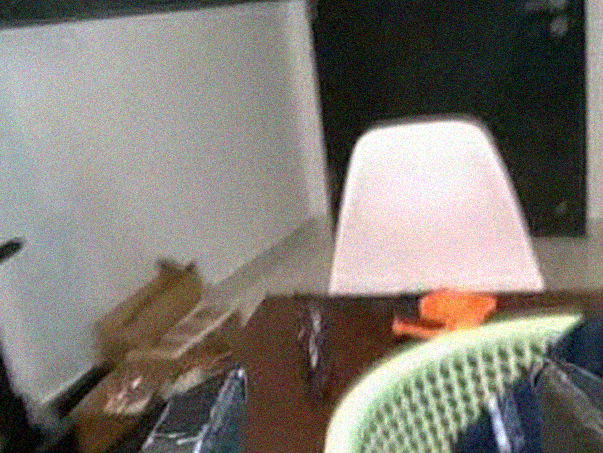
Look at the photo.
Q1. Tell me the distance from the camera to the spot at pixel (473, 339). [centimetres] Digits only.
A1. 48.0

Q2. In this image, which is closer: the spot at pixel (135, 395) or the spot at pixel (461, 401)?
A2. spot at pixel (461, 401)

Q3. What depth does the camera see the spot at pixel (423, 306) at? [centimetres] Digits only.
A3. 60.4

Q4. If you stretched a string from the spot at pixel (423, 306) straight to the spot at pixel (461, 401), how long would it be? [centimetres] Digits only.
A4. 14.4

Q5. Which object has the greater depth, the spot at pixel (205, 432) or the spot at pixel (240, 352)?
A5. spot at pixel (240, 352)

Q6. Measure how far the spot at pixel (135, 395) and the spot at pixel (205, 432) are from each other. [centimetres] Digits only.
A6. 175.8

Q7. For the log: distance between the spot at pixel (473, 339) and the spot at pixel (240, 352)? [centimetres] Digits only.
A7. 28.4

